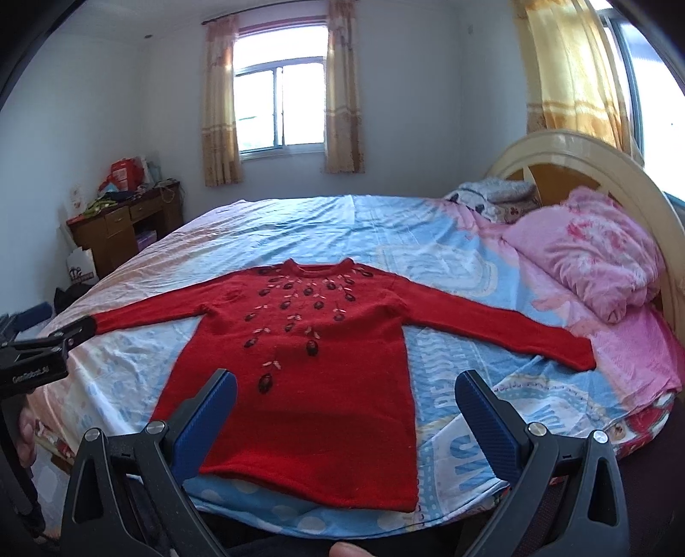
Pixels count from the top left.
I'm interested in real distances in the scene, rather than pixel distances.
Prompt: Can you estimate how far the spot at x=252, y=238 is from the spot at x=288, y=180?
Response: 163.7 centimetres.

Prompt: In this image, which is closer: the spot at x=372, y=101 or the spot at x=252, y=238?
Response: The spot at x=252, y=238.

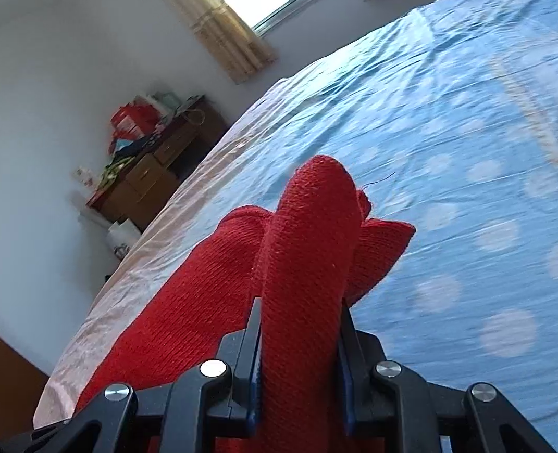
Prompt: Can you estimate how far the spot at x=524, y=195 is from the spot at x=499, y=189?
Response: 2.2 centimetres.

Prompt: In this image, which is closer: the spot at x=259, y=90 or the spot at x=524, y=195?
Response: The spot at x=524, y=195.

